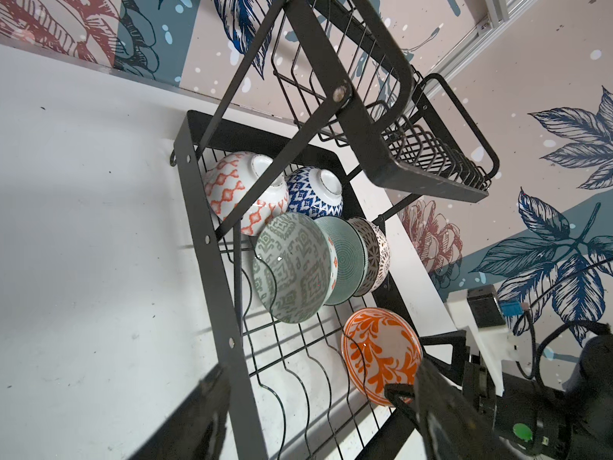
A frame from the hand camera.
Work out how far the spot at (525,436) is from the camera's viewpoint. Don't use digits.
twenty-three centimetres
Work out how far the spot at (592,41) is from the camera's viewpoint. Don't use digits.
forty-six centimetres
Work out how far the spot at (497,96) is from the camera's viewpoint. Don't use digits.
fifty-nine centimetres
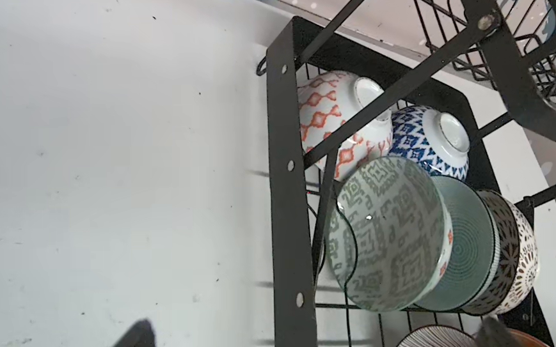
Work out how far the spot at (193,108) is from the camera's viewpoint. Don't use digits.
forty centimetres
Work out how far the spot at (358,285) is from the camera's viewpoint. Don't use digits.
forty centimetres
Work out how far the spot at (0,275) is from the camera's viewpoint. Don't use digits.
twenty-eight centimetres
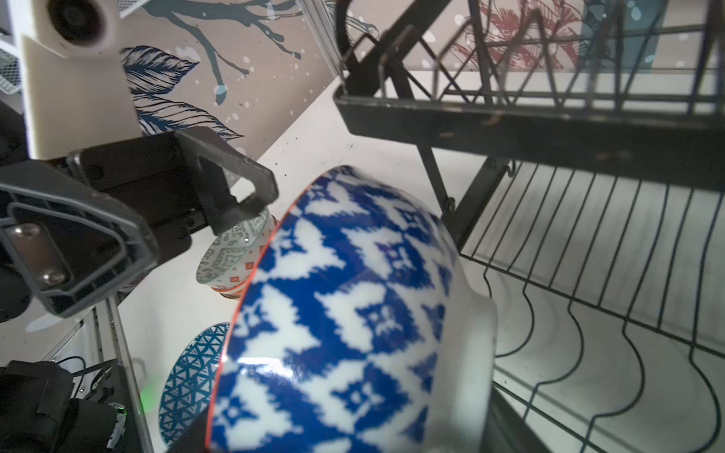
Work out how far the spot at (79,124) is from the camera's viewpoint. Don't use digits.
fifteen centimetres
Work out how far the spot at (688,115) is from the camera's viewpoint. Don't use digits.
seven centimetres
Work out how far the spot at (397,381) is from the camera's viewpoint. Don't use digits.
seven centimetres
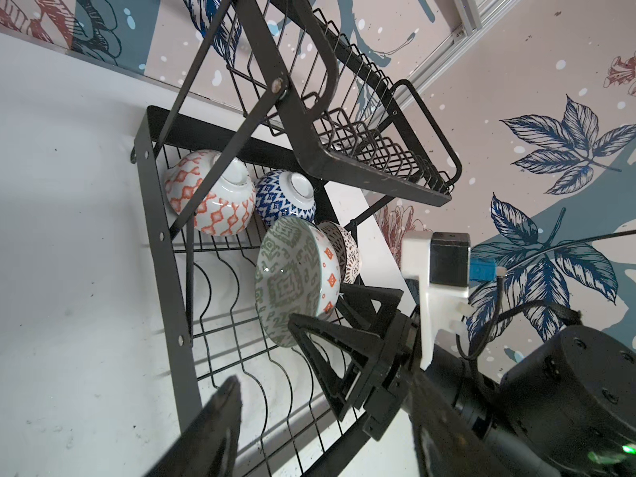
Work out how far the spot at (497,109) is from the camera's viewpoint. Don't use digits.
sixty centimetres
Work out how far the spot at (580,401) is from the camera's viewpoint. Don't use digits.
fourteen centimetres
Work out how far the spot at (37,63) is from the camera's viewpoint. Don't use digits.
thirty-two centimetres
